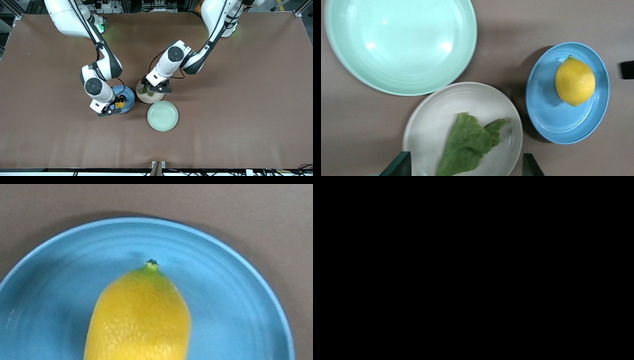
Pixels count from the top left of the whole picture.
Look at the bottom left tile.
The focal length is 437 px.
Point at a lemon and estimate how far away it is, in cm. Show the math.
Pixel: (137, 340)
Edges: (88, 332), (187, 348)
Span in the image = √((187 − 88)² + (348 − 332)²) = 100 px
Actual span ≈ 5.4 cm
Distance from the camera = focal length × actual span ÷ span in the image = 437 × 5.4 ÷ 100 = 23.6 cm
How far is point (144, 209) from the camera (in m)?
0.28
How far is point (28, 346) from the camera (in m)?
0.28
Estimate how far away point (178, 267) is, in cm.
27.3
